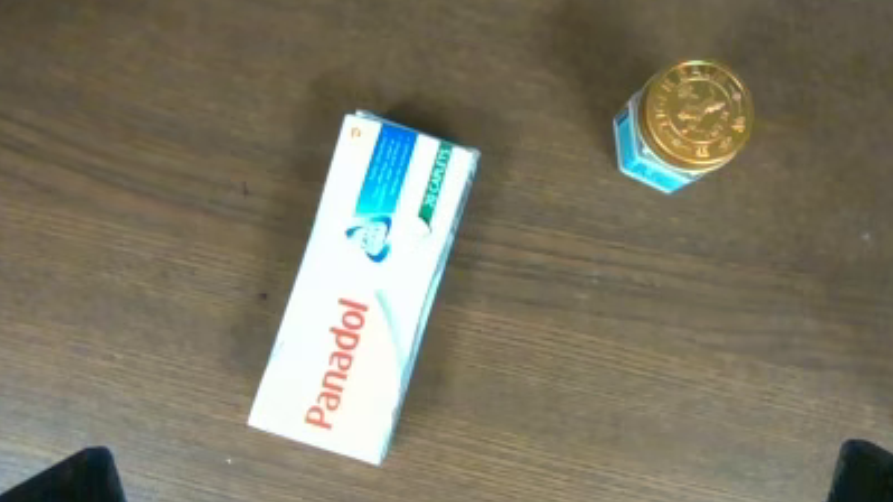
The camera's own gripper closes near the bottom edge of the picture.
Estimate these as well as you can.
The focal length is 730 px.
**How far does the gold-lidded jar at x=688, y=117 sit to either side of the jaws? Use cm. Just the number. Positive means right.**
7.2

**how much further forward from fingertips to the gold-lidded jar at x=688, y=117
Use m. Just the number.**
0.176

